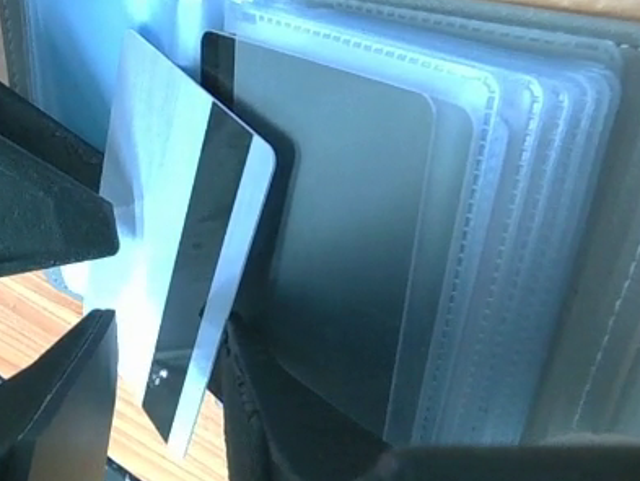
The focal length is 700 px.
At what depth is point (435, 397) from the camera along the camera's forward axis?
0.386 feet

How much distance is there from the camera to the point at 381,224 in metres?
0.113

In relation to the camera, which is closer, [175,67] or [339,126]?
[339,126]

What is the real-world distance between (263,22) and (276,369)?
57 mm

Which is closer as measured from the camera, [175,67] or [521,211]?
[521,211]

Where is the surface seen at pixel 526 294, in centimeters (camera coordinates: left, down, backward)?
(-2.8, 0.7, -10.4)

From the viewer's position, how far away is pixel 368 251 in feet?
0.383

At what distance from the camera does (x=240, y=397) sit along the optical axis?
0.103m

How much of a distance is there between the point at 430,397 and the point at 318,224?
3.4cm

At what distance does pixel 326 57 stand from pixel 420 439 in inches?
2.55

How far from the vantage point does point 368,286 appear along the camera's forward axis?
0.390ft

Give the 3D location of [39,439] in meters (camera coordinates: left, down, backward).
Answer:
(0.031, 0.022, -0.075)

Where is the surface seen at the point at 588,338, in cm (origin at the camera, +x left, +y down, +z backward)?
(-3.8, 1.4, -11.0)

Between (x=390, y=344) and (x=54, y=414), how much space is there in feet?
0.190

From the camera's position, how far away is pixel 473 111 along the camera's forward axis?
96mm

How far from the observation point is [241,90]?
125mm

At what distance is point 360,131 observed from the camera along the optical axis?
0.110 m

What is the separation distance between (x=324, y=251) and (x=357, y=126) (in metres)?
0.024

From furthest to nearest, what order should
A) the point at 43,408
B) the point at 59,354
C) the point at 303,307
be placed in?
the point at 303,307 > the point at 59,354 > the point at 43,408

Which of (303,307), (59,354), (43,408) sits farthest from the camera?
(303,307)

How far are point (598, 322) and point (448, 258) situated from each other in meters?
0.023

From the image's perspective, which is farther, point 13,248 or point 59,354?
point 13,248

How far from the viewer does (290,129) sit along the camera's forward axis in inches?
4.69
